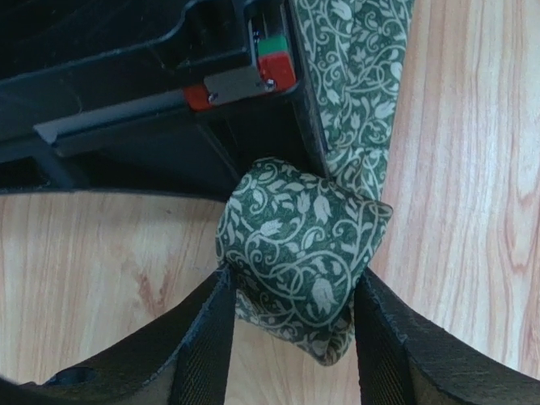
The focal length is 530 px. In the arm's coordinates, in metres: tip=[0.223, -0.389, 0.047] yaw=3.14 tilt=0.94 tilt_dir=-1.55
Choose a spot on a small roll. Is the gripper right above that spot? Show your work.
Small roll: pixel (301, 240)
Spot straight below the gripper: (294, 281)
Gap right in the picture ≈ 0.002 m
Gap up in the picture ≈ 0.011 m
Picture right, in the arm's axes = (cos(yaw), sin(yaw)) = (cos(3.14), sin(3.14)) = (-1.000, 0.002)
Picture up, in the arm's axes = (-sin(yaw), cos(yaw)) = (-0.002, -1.000)
Move = gap right * picture right + gap up * picture up = 0.002 * (-1.000, 0.002) + 0.011 * (-0.002, -1.000) = (-0.002, -0.011) m
New position = tip + move = (0.223, -0.389) + (-0.002, -0.011) = (0.221, -0.400) m
Distance to move = sqrt((-0.002)^2 + (-0.011)^2) = 0.011 m
Lined up (within 0.02 m)? 0.011 < 0.02, so yes
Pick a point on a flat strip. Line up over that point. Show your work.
Flat strip: pixel (355, 16)
Spot straight below the gripper: (294, 281)
Gap right in the picture ≈ 0.020 m
Gap up in the picture ≈ 0.092 m
Picture right, in the arm's axes = (cos(yaw), sin(yaw)) = (cos(3.14), sin(3.14)) = (-1.000, 0.002)
Picture up, in the arm's axes = (-sin(yaw), cos(yaw)) = (-0.002, -1.000)
Move = gap right * picture right + gap up * picture up = 0.020 * (-1.000, 0.002) + 0.092 * (-0.002, -1.000) = (-0.020, -0.092) m
New position = tip + move = (0.223, -0.389) + (-0.020, -0.092) = (0.203, -0.481) m
Distance to move = sqrt((-0.020)^2 + (-0.092)^2) = 0.094 m
Lined up before the move (within 0.02 m)? 0.094 >= 0.02, so no
